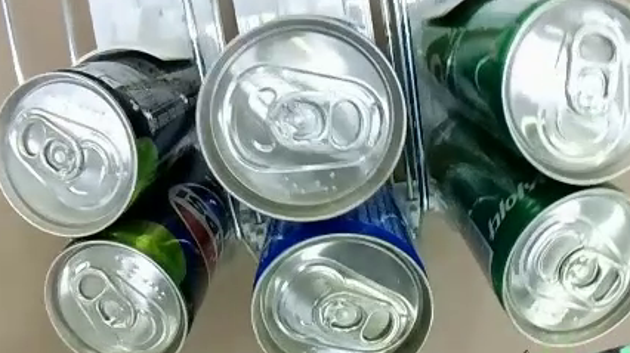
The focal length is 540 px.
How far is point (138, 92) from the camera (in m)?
0.157
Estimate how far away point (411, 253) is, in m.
0.141
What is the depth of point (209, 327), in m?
0.314
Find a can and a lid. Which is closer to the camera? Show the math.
Can: pixel (302, 101), depth ≈ 12.5 cm
Lid: pixel (117, 312), depth ≈ 16.7 cm
Compare the depths: 12.5 < 16.7
Answer: can
